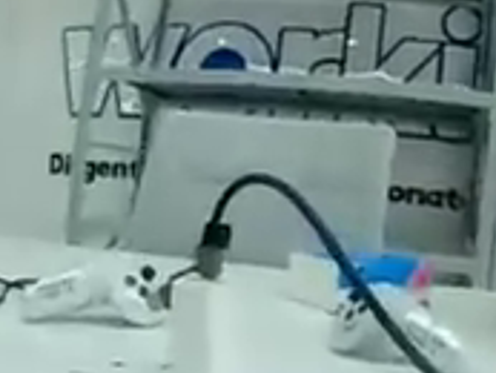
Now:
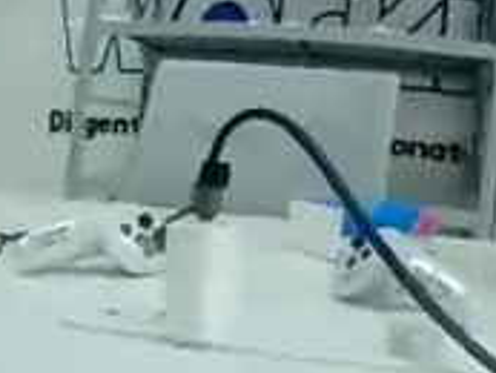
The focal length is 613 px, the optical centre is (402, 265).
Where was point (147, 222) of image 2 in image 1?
[150, 274]
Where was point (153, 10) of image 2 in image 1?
[152, 55]
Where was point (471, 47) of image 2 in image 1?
[467, 94]
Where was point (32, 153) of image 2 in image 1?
[33, 195]
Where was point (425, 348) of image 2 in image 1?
out of view
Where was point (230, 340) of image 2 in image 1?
out of view
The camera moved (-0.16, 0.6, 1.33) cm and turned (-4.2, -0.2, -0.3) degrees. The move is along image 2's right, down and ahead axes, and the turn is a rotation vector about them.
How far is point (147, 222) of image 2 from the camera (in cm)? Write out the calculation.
Same point in image 1: (150, 274)
Lens distortion: too large to triangulate
Estimated depth ≈ 46.9 cm
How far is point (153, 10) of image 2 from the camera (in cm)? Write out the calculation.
Same point in image 1: (152, 55)
Lens distortion: too large to triangulate
Estimated depth ≈ 233.1 cm
